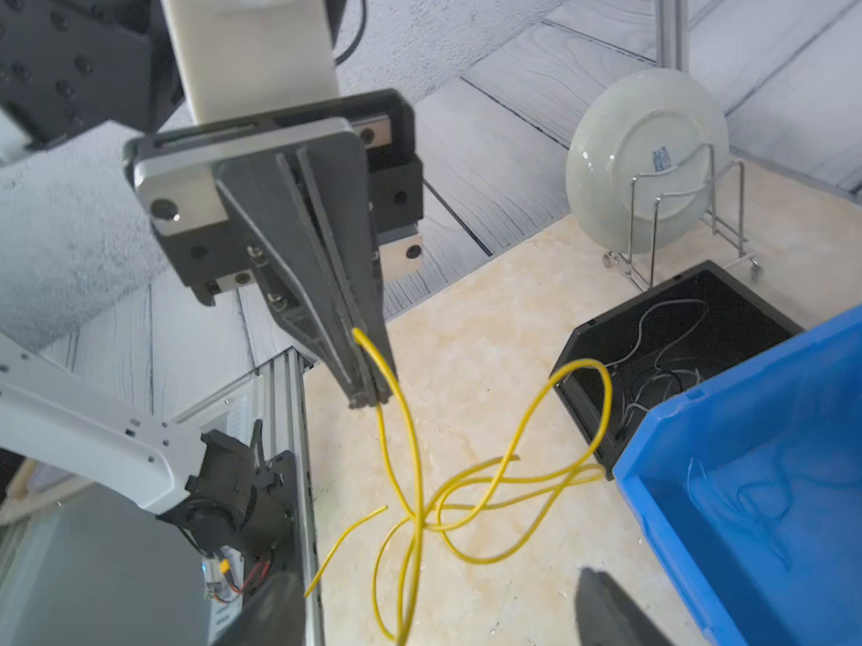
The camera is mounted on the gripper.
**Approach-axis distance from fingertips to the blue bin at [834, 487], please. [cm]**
17.7

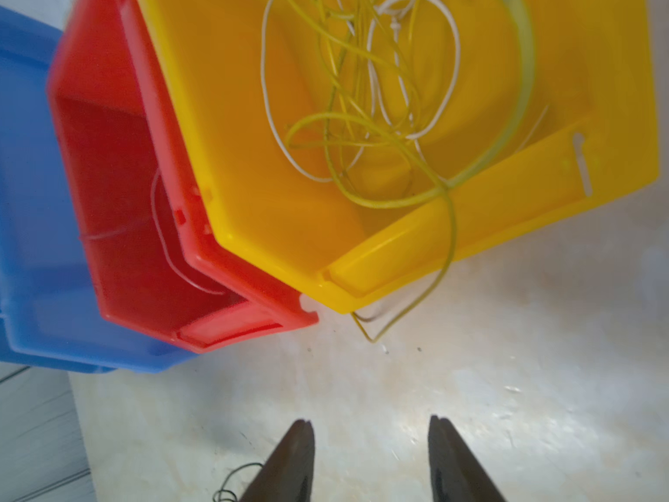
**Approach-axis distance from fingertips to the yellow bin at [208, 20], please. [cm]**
8.7

